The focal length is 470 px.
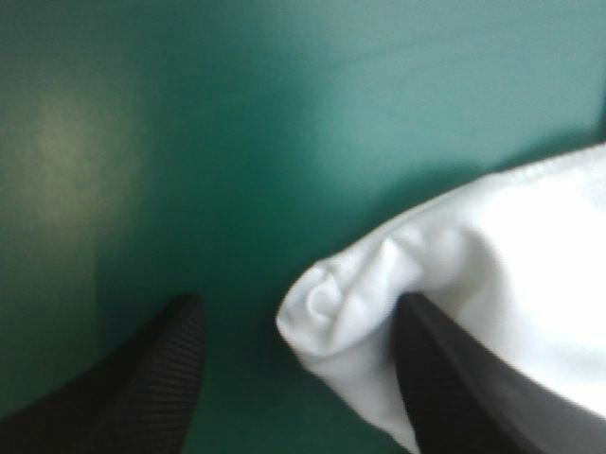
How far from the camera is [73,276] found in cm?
12.1

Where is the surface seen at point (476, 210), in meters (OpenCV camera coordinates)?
(0.042, 0.002, 0.111)

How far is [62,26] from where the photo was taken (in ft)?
0.35

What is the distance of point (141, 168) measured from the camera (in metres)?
0.11

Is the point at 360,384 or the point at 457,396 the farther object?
the point at 360,384

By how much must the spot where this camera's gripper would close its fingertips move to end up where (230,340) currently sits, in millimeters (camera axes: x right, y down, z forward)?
(-20, 6, 7)

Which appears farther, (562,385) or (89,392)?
(562,385)

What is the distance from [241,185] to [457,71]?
0.06 metres

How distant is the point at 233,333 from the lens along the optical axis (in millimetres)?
127

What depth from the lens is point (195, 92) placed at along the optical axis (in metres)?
0.11

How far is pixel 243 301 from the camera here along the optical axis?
0.12m

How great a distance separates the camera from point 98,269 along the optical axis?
12.0 cm

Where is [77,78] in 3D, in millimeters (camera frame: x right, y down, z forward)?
(-51, -29, 108)

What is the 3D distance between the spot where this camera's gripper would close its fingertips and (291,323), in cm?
0.4

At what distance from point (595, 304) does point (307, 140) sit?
0.272 ft

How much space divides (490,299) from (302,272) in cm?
4.6

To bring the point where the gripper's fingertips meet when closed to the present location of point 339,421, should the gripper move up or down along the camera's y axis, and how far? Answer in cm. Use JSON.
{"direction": "down", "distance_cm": 3.1}

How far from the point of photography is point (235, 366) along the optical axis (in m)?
0.13

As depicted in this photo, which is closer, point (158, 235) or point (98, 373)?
point (98, 373)

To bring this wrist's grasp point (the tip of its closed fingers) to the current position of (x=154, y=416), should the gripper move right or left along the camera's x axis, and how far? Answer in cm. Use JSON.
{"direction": "left", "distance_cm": 2.7}

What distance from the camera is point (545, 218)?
0.372 feet

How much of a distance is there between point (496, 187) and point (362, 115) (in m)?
0.04

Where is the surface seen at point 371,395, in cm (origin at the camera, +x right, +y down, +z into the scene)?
(1.9, 5.2, 12.7)

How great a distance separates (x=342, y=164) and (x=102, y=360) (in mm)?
68

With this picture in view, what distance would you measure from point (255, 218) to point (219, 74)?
0.04 meters
